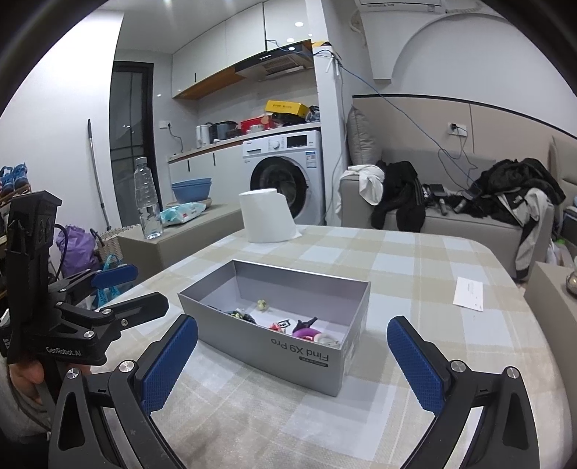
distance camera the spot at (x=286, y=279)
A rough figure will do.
About 0.26 meters.

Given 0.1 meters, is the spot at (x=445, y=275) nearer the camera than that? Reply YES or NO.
NO.

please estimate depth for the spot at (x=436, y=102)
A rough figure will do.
About 1.29 meters.

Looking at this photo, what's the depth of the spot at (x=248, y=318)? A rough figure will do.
About 0.25 meters.

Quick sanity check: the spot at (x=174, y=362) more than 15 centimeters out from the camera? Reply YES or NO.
NO.

